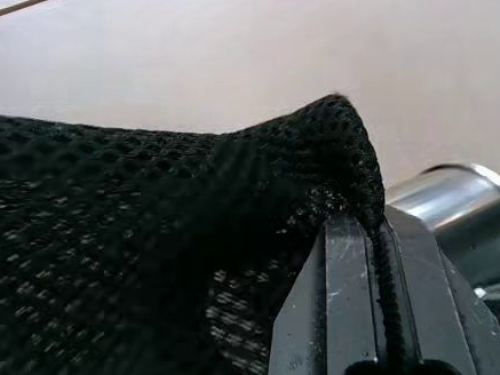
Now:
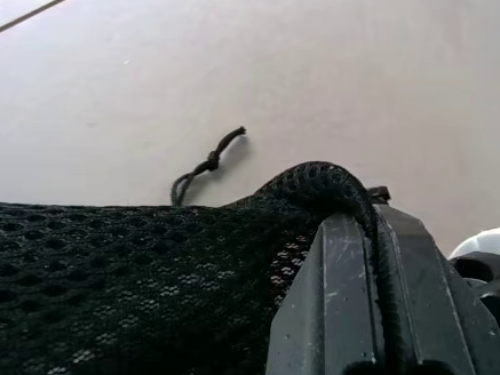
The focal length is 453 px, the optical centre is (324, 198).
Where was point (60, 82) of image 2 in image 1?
[241, 7]
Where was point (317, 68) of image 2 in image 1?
[438, 50]
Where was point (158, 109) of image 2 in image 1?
[313, 52]
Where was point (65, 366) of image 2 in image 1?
on the gripper
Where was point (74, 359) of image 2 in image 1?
on the gripper
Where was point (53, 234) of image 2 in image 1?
on the gripper
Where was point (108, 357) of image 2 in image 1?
on the gripper
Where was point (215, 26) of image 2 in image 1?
out of view
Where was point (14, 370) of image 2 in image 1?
on the gripper
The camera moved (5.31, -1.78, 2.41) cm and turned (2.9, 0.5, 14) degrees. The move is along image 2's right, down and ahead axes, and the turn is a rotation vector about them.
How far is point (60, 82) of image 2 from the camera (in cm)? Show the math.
In image 1: (241, 7)
Lens distortion: too large to triangulate
Depth by eye ≈ 19.1 cm
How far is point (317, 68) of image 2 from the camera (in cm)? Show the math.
In image 1: (438, 50)
Lens distortion: small
With the camera's turn undone = (438, 50) rotated by (-2.9, -0.5, -14) degrees = (396, 53)
Disparity in x = 396 - 317 = 79 px
Pixels from centre = 396 - 324 = 72 px
Depth = (focal length × move right - pixels from centre × move ahead) / disparity = (453 × 5.31 - 72 × 2.41) / 79 = (2405.43 - 173.52) / 79 = 2231.91 / 79 = 28.3 cm
